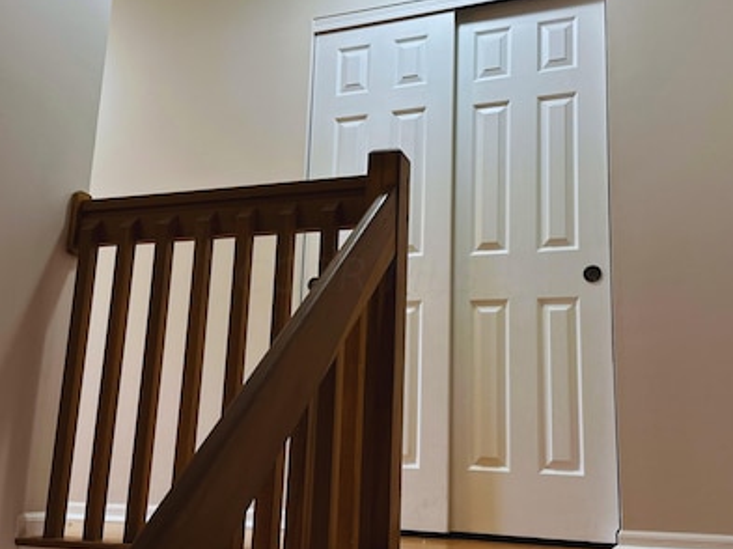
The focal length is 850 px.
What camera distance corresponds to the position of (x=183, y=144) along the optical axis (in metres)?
3.46

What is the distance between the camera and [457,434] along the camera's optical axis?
2.89 meters

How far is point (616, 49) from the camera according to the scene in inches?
116

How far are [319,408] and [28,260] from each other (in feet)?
3.15

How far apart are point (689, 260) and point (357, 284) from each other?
1569mm

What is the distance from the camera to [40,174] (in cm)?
203

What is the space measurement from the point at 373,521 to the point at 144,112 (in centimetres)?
241

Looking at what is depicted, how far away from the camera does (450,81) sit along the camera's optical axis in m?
3.19

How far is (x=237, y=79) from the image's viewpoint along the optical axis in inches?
137

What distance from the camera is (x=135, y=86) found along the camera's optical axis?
3.61 meters

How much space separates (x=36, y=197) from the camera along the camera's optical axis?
201 cm

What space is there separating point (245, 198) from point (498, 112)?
1410mm

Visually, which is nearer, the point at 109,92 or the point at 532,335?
the point at 532,335

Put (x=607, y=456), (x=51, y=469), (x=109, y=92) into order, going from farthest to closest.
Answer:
(x=109, y=92), (x=607, y=456), (x=51, y=469)

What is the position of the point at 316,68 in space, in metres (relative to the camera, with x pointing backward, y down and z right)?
(-3.40, -0.83, -0.20)

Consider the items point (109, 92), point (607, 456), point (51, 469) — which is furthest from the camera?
point (109, 92)

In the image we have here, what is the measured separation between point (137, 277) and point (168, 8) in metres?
1.22

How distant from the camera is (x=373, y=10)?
3.35m

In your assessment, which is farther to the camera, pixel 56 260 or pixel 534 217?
pixel 534 217

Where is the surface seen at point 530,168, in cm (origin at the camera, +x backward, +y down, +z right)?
(-301, -37, 58)

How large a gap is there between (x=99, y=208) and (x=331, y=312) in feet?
3.33

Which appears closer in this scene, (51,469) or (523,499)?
(51,469)

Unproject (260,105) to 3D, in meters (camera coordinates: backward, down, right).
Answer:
(-3.41, -0.68, -0.43)
